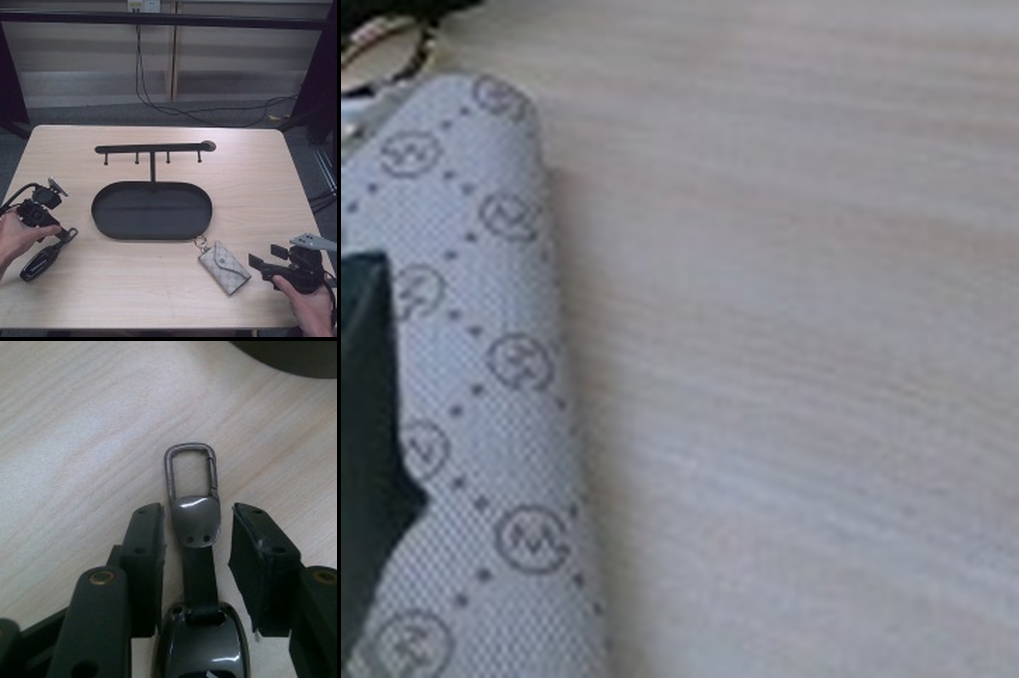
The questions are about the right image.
Guess how far the spot at pixel (407, 663) is from the lens. [cm]
=> 13.6 cm
depth from camera for the spot at pixel (866, 215)
[cm]
=> 18.5 cm
How far back from the lens is the grey patterned key pouch at (465, 347) in cm?
=> 15.8 cm
